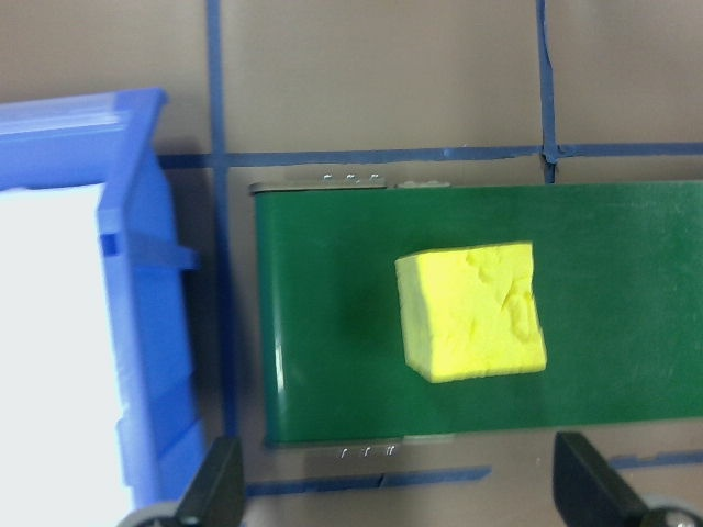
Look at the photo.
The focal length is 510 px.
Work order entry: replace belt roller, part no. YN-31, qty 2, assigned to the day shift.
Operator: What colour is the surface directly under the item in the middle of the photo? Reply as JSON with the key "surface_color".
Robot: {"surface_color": "green"}
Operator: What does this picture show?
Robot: A yellow block with a dented face sits on a green conveyor-like surface, beside a blue bin and between two dark gripper fingers at the bottom edge.
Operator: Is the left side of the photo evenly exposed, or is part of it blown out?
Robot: Part of it is blown out
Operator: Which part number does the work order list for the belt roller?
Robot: YN-31
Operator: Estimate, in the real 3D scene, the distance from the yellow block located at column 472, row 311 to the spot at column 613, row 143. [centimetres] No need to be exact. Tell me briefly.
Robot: roughly 21 centimeters
